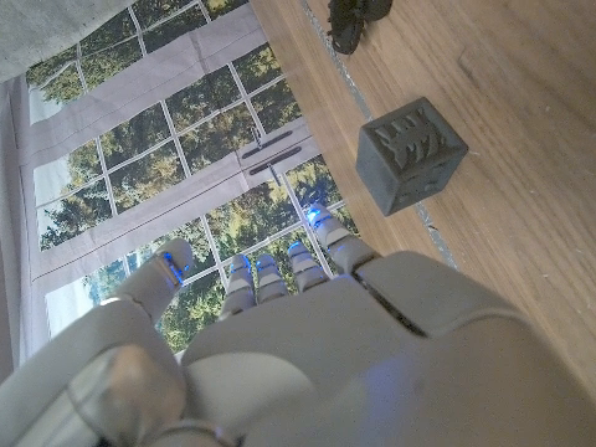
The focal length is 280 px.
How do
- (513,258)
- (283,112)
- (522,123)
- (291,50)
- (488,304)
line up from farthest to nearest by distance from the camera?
1. (283,112)
2. (291,50)
3. (513,258)
4. (522,123)
5. (488,304)

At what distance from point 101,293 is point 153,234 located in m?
0.16

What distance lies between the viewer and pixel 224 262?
55.5cm

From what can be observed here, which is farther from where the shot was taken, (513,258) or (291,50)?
(291,50)

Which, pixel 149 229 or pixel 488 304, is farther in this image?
pixel 149 229

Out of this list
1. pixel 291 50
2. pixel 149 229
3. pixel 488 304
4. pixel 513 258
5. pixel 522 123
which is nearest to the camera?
pixel 488 304

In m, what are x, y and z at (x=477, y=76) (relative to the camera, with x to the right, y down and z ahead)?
(0.103, -0.079, 0.180)

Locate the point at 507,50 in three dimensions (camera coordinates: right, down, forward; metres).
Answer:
(0.105, -0.081, 0.158)

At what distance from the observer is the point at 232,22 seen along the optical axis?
734mm

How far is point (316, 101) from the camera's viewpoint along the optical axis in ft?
1.63

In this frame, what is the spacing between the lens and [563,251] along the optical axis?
0.17 meters

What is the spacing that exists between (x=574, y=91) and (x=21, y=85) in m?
1.20

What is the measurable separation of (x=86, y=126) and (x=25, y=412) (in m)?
0.87

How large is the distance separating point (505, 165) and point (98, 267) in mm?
691

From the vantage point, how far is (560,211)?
16.5 centimetres

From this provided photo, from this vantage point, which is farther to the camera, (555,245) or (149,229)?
(149,229)

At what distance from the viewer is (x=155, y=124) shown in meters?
0.66

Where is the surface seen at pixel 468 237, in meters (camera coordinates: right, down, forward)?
(0.137, 0.011, 0.247)

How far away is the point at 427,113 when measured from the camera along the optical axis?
0.22 meters

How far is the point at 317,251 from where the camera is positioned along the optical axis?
554 millimetres

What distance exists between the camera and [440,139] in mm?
215

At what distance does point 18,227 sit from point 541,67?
0.92 m

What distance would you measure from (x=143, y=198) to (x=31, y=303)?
0.32 m
